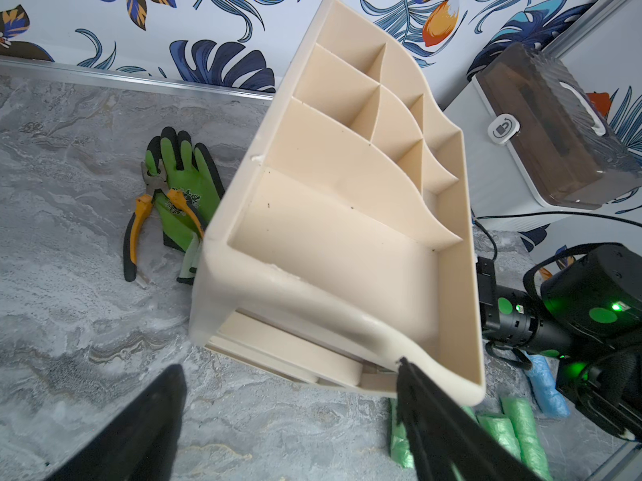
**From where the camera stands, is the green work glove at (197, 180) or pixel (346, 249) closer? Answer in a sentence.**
Pixel (346, 249) sits closer.

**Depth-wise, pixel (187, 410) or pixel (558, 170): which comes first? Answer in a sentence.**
The closer one is pixel (187, 410).

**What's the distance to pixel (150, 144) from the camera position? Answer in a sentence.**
Pixel (150, 144) sits about 36.6 cm away.

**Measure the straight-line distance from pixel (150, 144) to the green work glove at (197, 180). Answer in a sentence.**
It's about 8.6 cm.

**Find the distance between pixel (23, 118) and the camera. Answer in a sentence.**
That's 31.2 cm.

